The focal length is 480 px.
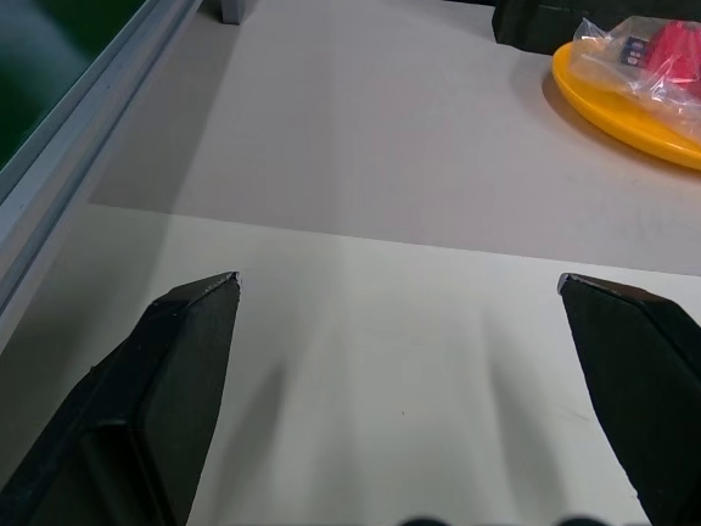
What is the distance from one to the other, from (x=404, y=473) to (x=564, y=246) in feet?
0.43

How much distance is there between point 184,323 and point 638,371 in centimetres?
7.2

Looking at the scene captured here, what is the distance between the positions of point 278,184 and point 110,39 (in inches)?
3.41

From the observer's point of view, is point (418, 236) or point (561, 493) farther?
point (418, 236)

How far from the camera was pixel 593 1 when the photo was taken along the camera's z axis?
0.35m

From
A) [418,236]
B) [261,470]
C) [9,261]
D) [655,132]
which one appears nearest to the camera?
[9,261]

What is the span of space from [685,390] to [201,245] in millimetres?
162

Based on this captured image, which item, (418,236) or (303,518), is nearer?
(303,518)

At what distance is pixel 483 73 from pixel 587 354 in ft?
1.00

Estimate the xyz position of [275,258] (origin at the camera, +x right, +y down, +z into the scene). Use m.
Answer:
(-0.029, -0.002, 0.185)

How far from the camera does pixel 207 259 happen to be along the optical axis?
0.593 ft

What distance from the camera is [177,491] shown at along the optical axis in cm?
6.8

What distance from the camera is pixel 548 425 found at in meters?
0.14

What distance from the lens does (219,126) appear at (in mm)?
258

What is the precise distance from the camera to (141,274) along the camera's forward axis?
17.1 cm

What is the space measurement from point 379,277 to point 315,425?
6.5 centimetres

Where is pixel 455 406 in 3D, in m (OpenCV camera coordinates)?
(0.032, 0.044, 0.145)

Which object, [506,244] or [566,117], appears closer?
[506,244]

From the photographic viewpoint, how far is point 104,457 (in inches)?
2.33

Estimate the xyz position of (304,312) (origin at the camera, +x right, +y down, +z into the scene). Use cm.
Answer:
(-1.6, 1.7, 16.7)

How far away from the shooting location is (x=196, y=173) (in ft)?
0.73

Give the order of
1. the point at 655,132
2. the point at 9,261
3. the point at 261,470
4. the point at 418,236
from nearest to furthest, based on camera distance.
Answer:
the point at 9,261 → the point at 261,470 → the point at 418,236 → the point at 655,132

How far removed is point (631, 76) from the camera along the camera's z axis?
29.7 cm
